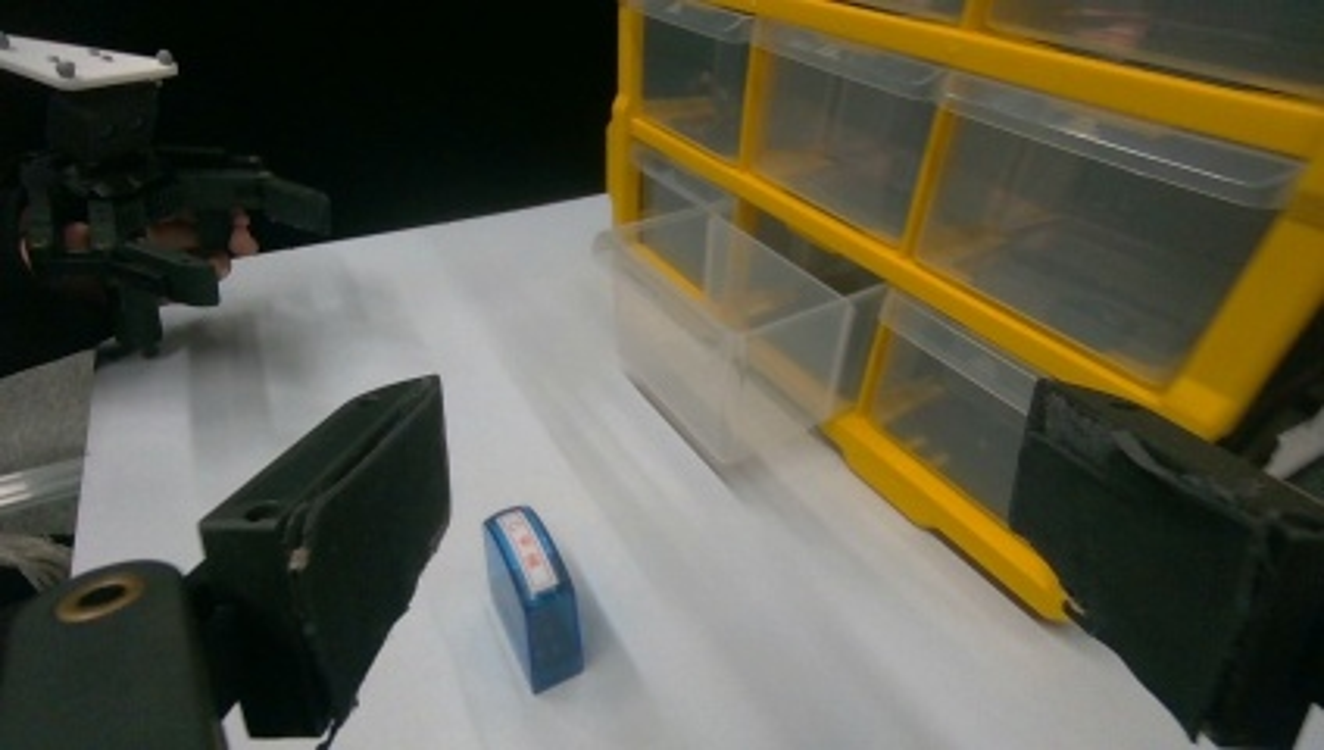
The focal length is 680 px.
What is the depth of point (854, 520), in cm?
34.0
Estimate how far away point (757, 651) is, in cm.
28.0
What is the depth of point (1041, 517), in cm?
8.6
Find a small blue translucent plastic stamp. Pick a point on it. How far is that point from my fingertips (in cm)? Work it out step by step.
Where the fingertips would meet: pixel (714, 414), depth ≈ 11.2 cm
Small blue translucent plastic stamp: pixel (532, 585), depth ≈ 23.7 cm
Forward = object depth − fingertip depth = 23.7 − 11.2 = 12.5 cm
Right of the fingertips ≈ -5.4 cm
Down from the fingertips ≈ 6.7 cm
Straight-line distance = √(forward² + right² + down²) = √(12.5² + (-5.4)² + 6.7²) = 15.2 cm
